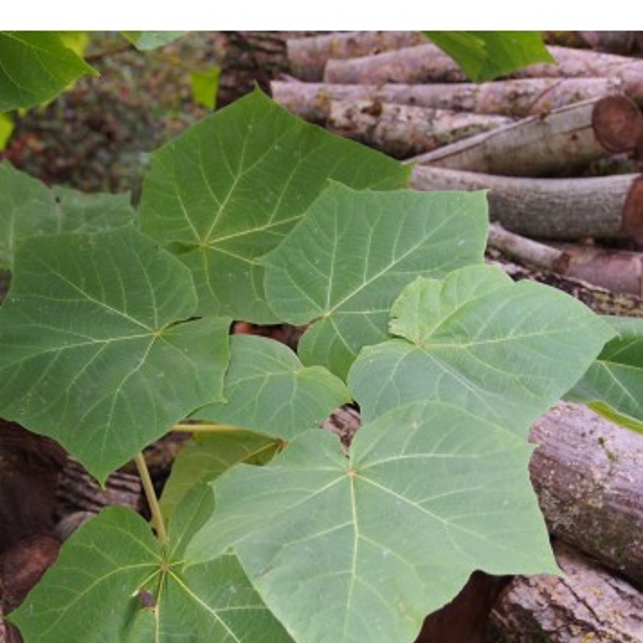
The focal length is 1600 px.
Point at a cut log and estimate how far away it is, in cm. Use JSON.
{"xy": [443, 96], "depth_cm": 207.6}
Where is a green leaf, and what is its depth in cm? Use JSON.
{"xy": [377, 523], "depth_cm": 97.8}
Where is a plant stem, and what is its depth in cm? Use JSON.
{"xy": [152, 499], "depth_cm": 117.4}
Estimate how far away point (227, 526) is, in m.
0.98
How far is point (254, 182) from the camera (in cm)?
124.2
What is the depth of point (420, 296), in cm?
111.0
